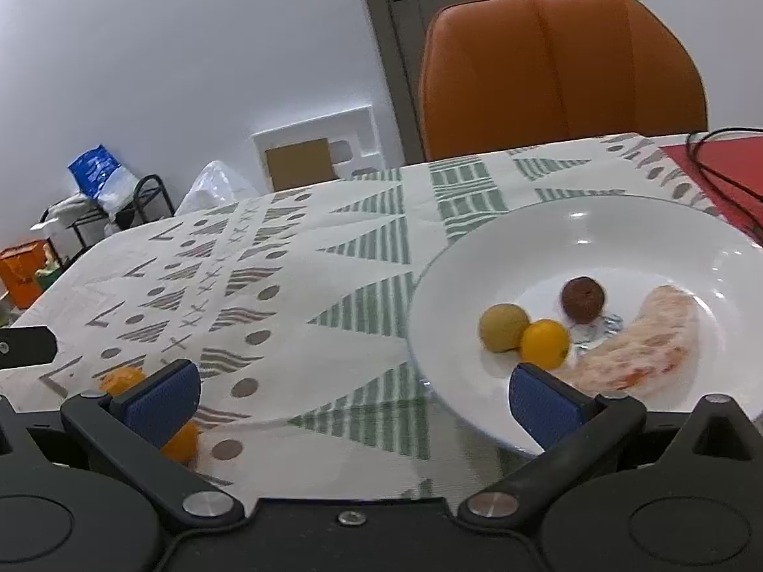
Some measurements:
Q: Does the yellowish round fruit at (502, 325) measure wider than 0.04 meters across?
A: no
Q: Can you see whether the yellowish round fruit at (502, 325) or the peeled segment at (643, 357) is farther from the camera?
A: the yellowish round fruit
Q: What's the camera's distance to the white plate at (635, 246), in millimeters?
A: about 266 millimeters
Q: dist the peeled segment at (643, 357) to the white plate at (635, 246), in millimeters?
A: about 103 millimeters
